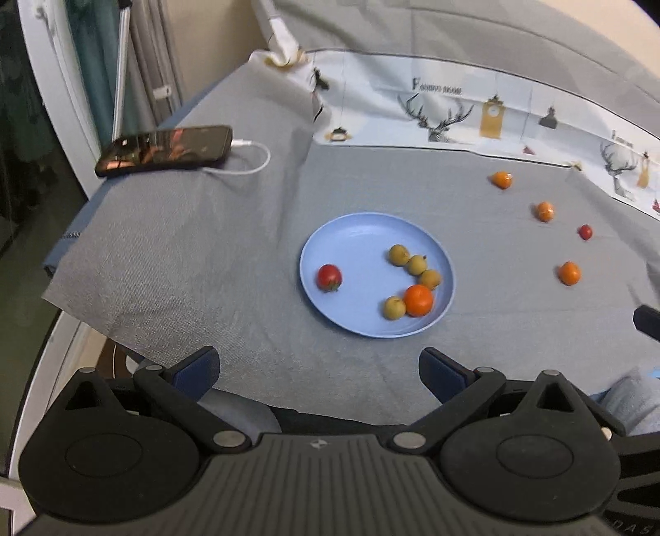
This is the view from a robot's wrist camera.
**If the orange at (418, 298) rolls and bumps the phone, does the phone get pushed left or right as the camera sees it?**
Left.

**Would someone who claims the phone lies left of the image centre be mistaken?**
No.

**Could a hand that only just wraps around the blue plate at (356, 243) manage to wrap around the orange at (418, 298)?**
Yes.

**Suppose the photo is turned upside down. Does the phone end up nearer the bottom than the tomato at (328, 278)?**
Yes.

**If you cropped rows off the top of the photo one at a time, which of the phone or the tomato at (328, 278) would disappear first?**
The phone.

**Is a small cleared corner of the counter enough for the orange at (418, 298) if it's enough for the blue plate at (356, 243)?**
Yes.

